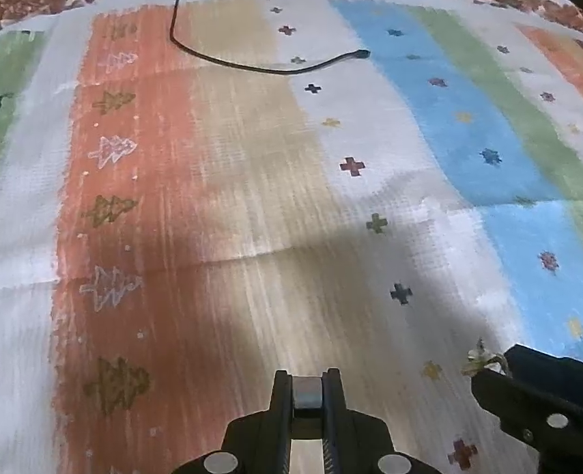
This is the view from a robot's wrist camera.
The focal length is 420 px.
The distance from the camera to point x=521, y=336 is 26 cm.
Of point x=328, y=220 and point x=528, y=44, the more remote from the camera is point x=528, y=44.
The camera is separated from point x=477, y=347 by 26 cm.
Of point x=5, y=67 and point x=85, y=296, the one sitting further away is point x=5, y=67.
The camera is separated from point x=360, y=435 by 9 cm.
